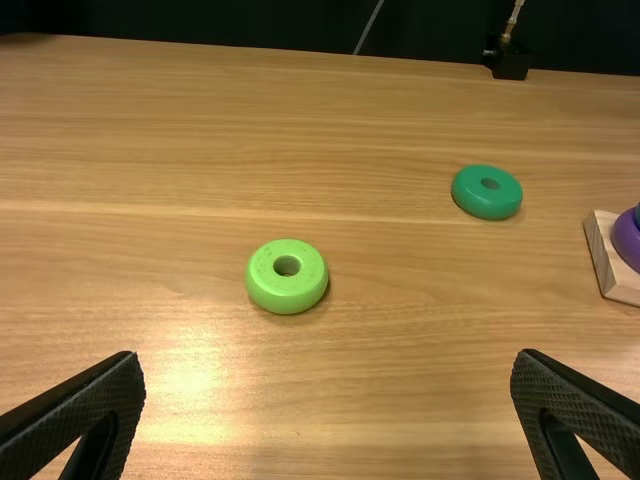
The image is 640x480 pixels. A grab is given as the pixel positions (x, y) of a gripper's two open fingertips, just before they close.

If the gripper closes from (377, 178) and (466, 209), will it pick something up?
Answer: No

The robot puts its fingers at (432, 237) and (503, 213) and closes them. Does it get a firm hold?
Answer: No

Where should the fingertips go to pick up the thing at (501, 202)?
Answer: [[439, 181], [530, 215]]

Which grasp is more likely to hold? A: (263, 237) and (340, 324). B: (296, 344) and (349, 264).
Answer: A

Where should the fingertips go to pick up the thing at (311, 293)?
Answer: [[230, 283], [342, 284]]

